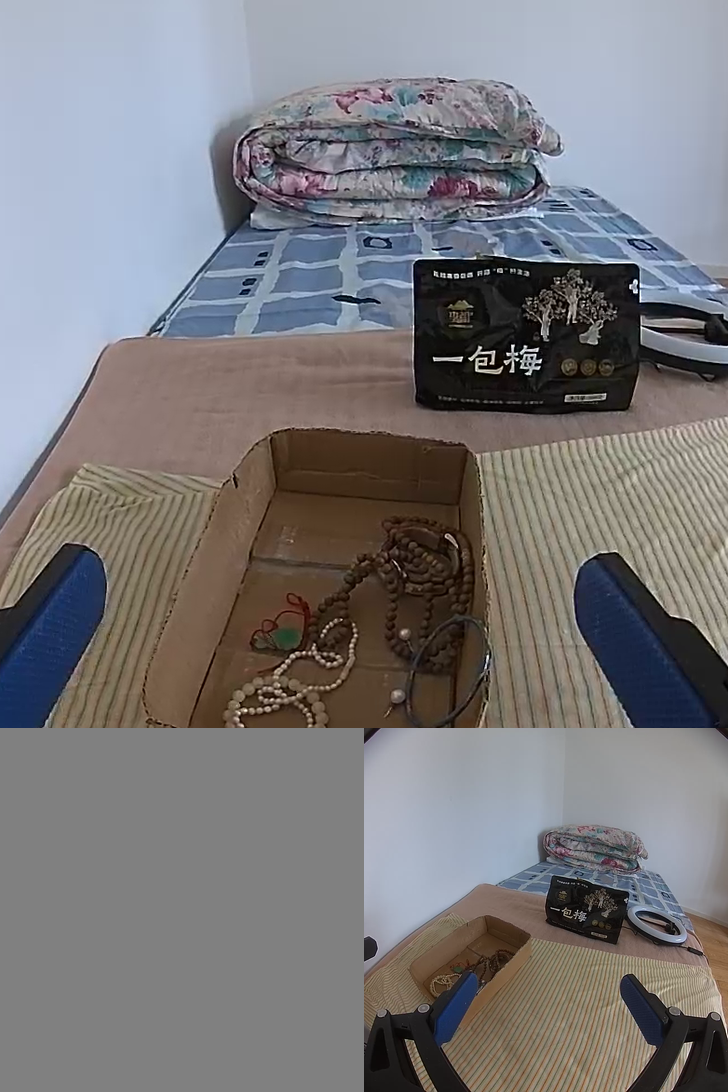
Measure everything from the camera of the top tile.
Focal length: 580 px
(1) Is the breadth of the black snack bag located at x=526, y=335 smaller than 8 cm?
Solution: no
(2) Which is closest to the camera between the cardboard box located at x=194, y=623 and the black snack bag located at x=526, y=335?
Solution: Pretty sure it's the cardboard box.
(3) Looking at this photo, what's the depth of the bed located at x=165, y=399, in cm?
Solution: 63.0 cm.
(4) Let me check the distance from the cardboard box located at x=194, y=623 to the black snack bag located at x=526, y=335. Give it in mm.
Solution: roughly 407 mm
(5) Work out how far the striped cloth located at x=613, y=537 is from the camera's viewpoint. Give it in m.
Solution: It's roughly 0.402 m from the lens.
